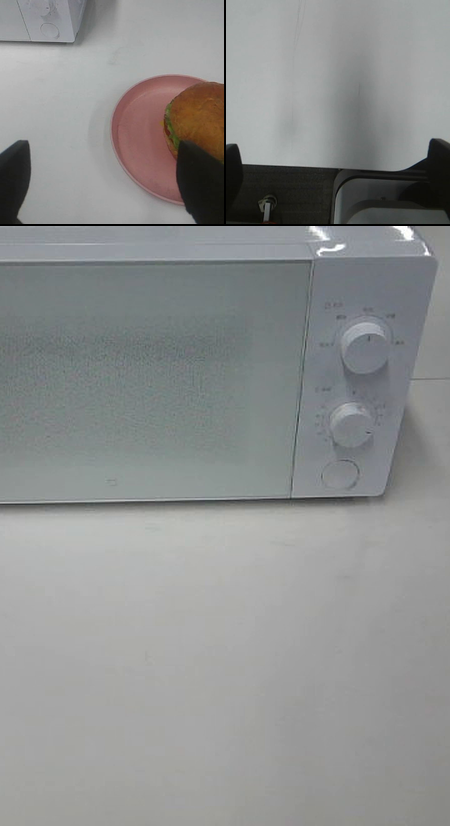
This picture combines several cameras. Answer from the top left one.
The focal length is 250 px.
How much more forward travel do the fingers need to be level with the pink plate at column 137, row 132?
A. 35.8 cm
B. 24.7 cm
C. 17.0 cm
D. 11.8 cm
B. 24.7 cm
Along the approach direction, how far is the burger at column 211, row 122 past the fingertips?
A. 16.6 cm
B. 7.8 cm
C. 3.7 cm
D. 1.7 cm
A. 16.6 cm
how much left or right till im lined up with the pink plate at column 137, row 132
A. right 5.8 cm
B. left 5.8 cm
A. right 5.8 cm
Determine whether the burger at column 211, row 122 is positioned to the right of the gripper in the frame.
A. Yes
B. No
A. Yes
